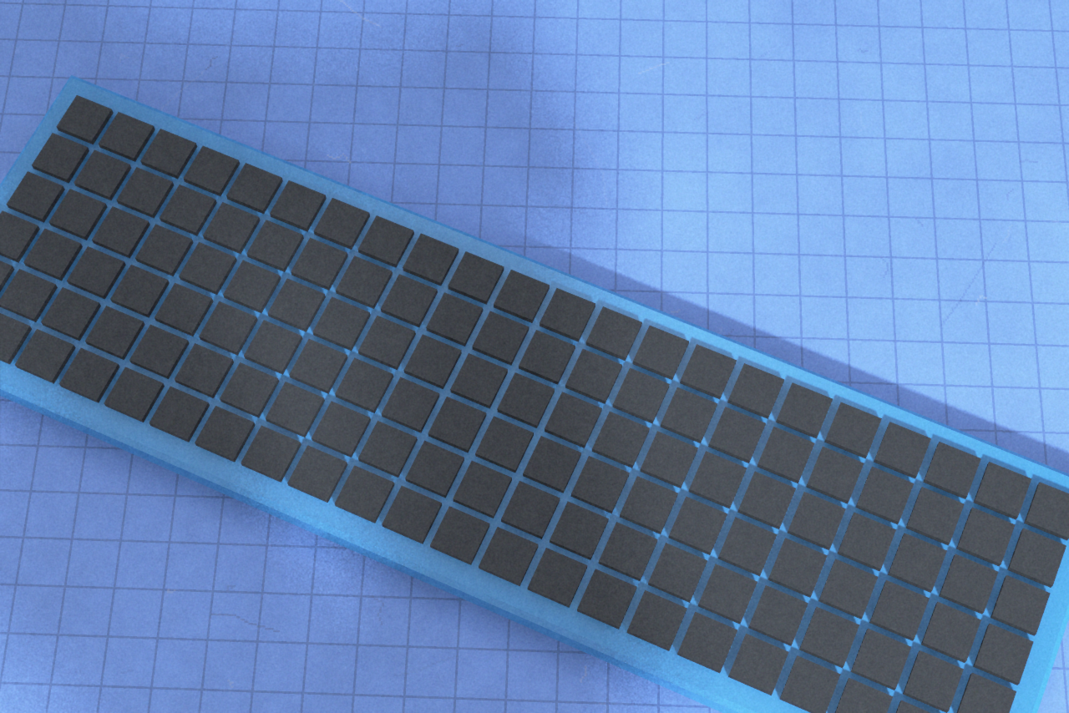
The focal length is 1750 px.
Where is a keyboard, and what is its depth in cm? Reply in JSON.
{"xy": [519, 430], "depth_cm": 63.9}
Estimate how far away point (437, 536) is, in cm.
62.3
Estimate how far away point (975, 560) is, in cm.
62.2
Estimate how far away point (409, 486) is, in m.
0.634
